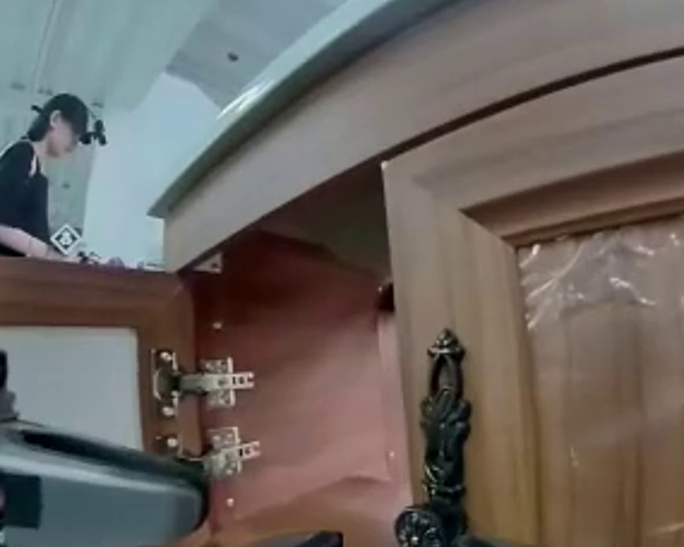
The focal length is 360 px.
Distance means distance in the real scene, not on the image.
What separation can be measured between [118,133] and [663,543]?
3.778 metres

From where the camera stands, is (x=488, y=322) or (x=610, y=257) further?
(x=488, y=322)

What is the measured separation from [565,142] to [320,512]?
389mm

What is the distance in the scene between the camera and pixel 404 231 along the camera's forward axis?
0.154 m

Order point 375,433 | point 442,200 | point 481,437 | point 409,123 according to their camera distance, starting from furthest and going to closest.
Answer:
1. point 375,433
2. point 409,123
3. point 442,200
4. point 481,437

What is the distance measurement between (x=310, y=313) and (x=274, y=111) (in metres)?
0.282

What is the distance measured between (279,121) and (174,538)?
9.43 inches

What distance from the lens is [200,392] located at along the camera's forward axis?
0.333 m

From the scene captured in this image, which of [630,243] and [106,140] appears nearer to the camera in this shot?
[630,243]

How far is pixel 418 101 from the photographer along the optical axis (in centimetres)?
16.7

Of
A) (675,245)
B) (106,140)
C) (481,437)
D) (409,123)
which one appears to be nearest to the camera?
(675,245)

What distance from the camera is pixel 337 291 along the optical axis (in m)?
0.526

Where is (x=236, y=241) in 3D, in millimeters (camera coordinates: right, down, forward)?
(-79, -25, 278)

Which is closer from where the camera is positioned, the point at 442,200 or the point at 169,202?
the point at 442,200

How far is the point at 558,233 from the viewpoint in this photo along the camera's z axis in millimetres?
115

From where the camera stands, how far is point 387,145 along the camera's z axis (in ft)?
0.579

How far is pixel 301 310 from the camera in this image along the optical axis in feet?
1.535

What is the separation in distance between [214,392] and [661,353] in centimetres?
36.8

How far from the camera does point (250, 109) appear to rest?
0.813 ft

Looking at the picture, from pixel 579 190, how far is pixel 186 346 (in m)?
0.328

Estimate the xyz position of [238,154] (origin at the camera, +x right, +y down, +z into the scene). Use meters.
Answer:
(-0.077, -0.090, 0.277)

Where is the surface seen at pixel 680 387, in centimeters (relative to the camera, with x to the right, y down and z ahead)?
(10.3, 3.0, 7.9)

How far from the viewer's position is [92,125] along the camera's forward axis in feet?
9.735
